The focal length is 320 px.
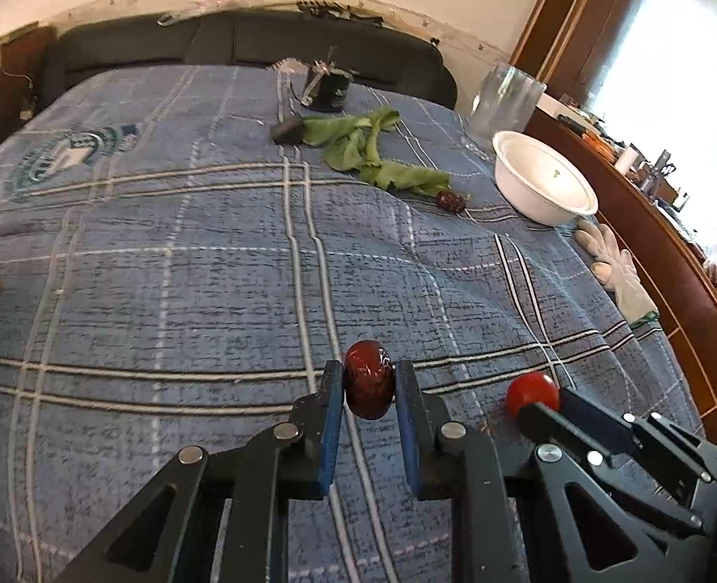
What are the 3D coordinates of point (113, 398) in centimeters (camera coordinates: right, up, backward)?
(-10.6, -4.6, -10.0)

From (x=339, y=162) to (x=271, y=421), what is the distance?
8.62 inches

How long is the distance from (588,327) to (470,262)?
0.11 metres

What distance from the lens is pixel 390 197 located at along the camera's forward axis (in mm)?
218

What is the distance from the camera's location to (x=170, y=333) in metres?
0.13

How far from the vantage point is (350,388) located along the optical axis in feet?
0.37

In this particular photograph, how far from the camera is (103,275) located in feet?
0.43

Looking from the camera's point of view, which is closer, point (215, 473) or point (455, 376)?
point (215, 473)

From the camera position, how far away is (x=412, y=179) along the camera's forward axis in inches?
10.13

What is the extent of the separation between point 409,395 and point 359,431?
4.8cm

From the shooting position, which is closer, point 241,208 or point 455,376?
point 455,376

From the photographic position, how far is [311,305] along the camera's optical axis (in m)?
0.16

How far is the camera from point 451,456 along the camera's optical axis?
0.07 metres

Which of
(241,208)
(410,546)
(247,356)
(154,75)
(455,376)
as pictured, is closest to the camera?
(410,546)

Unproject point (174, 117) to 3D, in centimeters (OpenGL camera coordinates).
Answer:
(-19.9, 18.5, -25.9)

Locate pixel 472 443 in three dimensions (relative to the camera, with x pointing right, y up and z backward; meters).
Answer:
(0.028, -0.037, -0.068)

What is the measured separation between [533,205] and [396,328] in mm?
231

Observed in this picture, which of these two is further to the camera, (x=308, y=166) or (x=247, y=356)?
(x=308, y=166)

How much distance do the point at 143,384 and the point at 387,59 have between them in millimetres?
1264

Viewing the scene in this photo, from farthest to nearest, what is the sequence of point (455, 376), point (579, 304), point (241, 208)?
point (579, 304), point (241, 208), point (455, 376)

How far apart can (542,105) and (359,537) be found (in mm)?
1092

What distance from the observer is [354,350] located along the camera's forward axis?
0.395ft

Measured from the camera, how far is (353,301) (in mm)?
170
